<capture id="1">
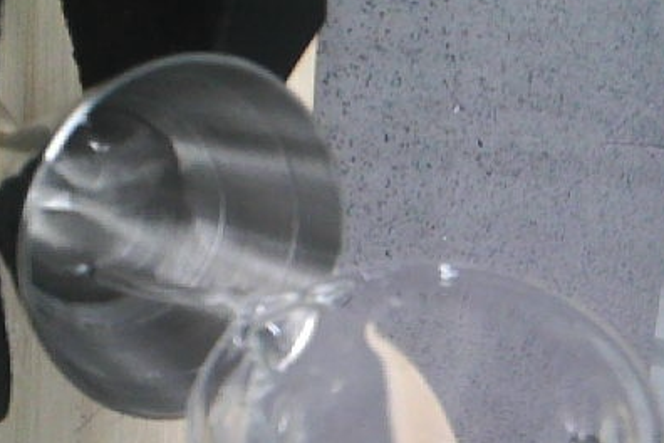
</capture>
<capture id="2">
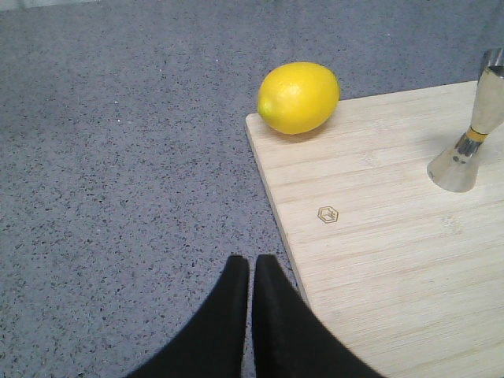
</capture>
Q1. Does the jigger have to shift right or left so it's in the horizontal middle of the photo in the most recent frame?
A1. Left

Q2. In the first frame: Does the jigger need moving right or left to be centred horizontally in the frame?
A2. Right

